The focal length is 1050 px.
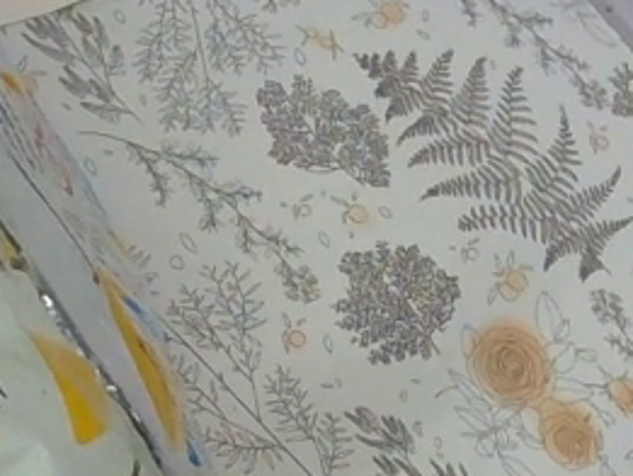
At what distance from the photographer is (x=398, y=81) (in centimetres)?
54.4

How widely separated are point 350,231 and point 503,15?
16.4 cm

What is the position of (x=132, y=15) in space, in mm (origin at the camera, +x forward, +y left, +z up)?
(516, 90, 106)

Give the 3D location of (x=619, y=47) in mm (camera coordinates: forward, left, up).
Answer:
(597, -159, 99)

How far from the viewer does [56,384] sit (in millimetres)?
183

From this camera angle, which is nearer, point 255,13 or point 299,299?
point 299,299

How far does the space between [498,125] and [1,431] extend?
398 mm

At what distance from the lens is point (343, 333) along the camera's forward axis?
469 mm

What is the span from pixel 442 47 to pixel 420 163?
0.240 ft

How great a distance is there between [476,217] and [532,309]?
0.170 feet

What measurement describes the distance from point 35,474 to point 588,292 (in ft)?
1.229

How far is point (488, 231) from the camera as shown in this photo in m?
0.516

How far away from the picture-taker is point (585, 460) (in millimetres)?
474

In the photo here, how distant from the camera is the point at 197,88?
507mm

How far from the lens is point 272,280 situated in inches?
18.54

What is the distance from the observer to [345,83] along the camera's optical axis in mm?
534

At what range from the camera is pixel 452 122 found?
0.541 metres

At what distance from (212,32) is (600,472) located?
0.274m

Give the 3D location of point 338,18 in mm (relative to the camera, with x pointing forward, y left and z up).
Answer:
(551, -9, 108)
